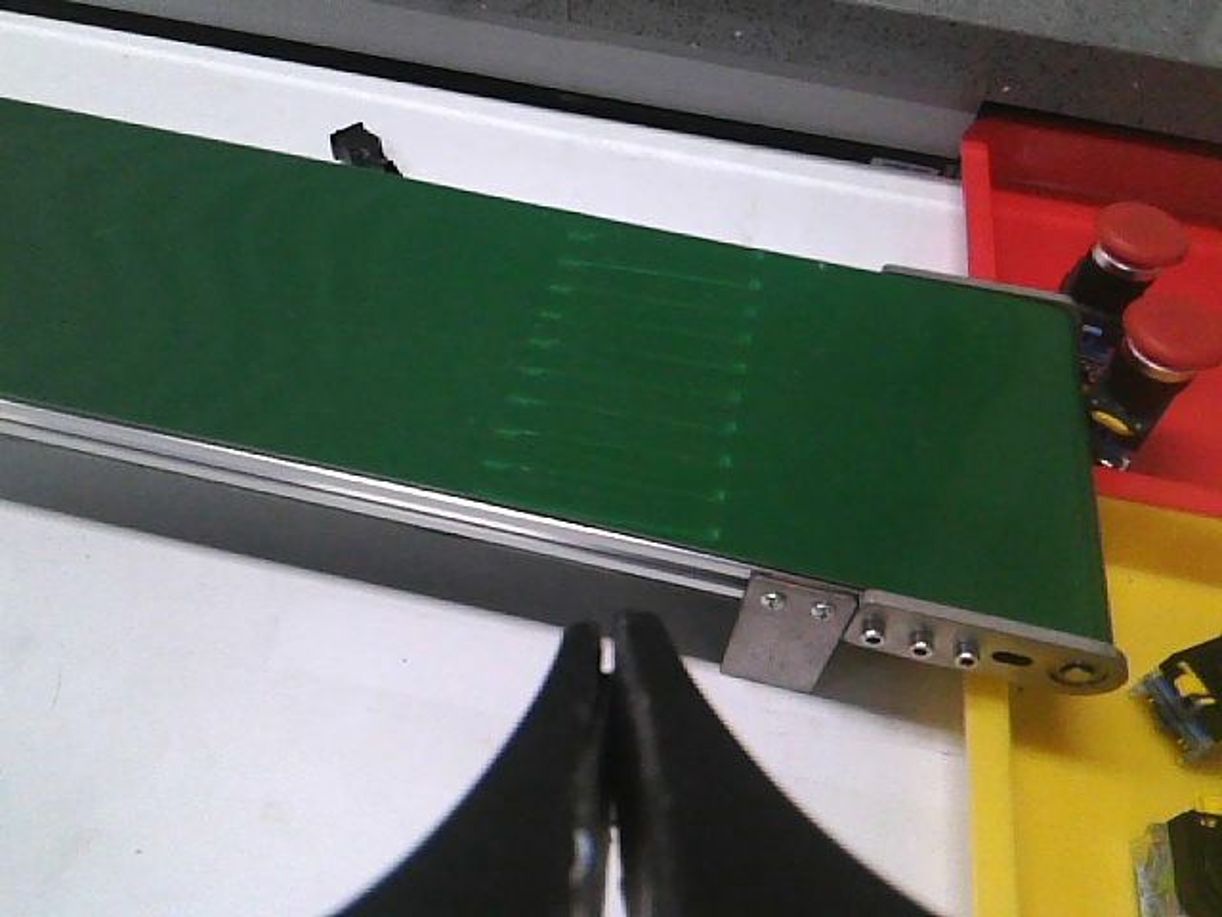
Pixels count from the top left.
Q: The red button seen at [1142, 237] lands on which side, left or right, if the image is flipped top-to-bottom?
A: Right
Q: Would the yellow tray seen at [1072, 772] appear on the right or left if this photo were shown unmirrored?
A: Right
